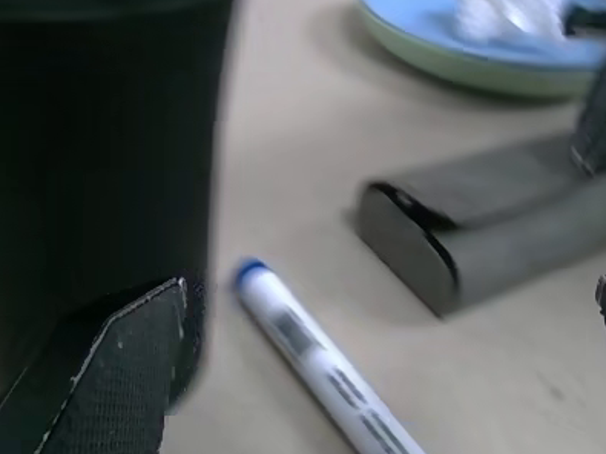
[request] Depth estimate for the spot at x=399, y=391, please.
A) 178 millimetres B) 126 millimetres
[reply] A
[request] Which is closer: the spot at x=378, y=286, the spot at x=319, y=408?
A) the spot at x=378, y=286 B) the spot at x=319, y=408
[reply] B
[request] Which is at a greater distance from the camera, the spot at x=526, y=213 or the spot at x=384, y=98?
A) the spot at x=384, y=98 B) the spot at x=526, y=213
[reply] A
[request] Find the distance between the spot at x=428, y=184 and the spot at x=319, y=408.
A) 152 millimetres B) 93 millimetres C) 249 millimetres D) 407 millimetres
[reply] B
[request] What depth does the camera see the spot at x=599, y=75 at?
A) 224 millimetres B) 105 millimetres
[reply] A
